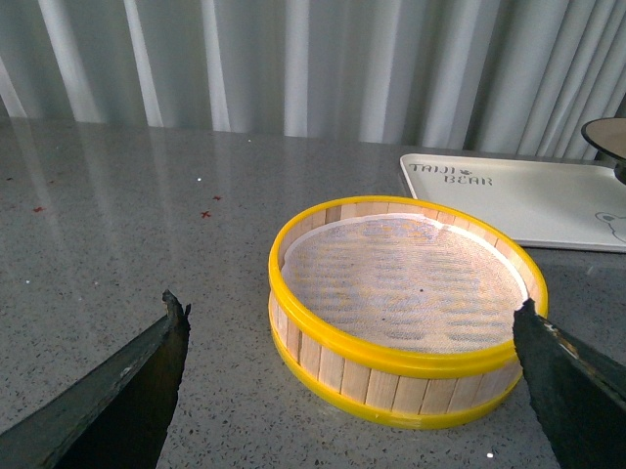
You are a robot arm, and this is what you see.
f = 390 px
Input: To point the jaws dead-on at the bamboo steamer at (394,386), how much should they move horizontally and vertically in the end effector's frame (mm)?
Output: 43 mm to the right and 132 mm down
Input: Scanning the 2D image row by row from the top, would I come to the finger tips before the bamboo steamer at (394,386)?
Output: yes
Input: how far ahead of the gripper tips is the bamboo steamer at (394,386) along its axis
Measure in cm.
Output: about 8.8 cm
